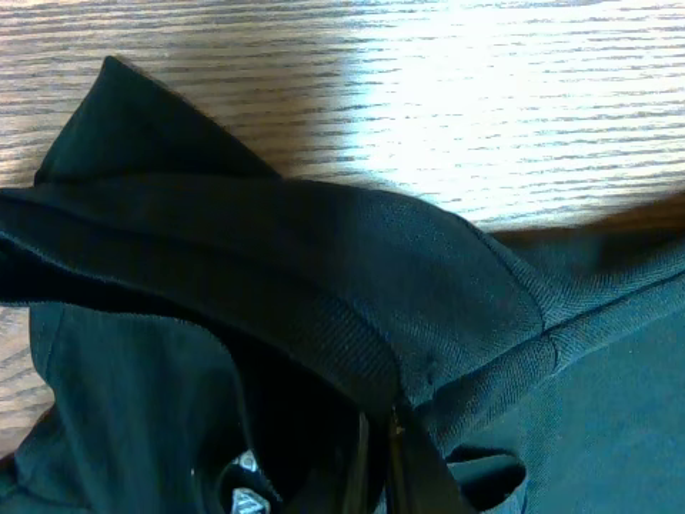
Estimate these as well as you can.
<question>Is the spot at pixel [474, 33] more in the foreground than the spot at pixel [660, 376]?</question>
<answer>Yes</answer>
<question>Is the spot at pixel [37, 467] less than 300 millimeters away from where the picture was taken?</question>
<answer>Yes</answer>
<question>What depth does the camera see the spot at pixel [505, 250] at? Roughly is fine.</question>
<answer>About 171 millimeters</answer>
